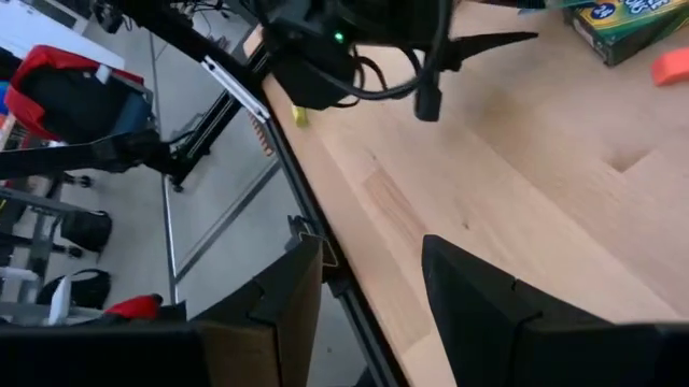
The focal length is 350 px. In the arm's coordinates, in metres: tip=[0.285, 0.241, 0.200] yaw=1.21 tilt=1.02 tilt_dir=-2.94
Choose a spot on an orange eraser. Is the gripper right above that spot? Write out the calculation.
Orange eraser: pixel (671, 66)
Going straight down, the gripper lands at: (549, 311)
Error right in the image ≈ 0.115 m
Error up in the image ≈ 0.159 m
Image right, in the arm's axes = (cos(yaw), sin(yaw)) = (cos(1.21), sin(1.21)) = (0.353, 0.936)
Image up, in the arm's axes = (-sin(yaw), cos(yaw)) = (-0.936, 0.353)
Move = error right * image right + error up * image up = 0.115 * (0.353, 0.936) + 0.159 * (-0.936, 0.353) = (-0.108, 0.164) m
New position = tip + move = (0.285, 0.241) + (-0.108, 0.164) = (0.177, 0.405) m
Distance to move = sqrt((-0.108)^2 + 0.164^2) = 0.196 m
Lined up (within 0.02 m)? 0.196 >= 0.02, so no
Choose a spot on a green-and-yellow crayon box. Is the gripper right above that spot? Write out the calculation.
Green-and-yellow crayon box: pixel (620, 26)
Going straight down, the gripper lands at: (549, 311)
Error right in the image ≈ 0.099 m
Error up in the image ≈ 0.199 m
Image right, in the arm's axes = (cos(yaw), sin(yaw)) = (cos(1.21), sin(1.21)) = (0.353, 0.936)
Image up, in the arm's axes = (-sin(yaw), cos(yaw)) = (-0.936, 0.353)
Move = error right * image right + error up * image up = 0.099 * (0.353, 0.936) + 0.199 * (-0.936, 0.353) = (-0.151, 0.163) m
New position = tip + move = (0.285, 0.241) + (-0.151, 0.163) = (0.134, 0.404) m
Distance to move = sqrt((-0.151)^2 + 0.163^2) = 0.222 m
Lined up (within 0.02 m)? 0.222 >= 0.02, so no
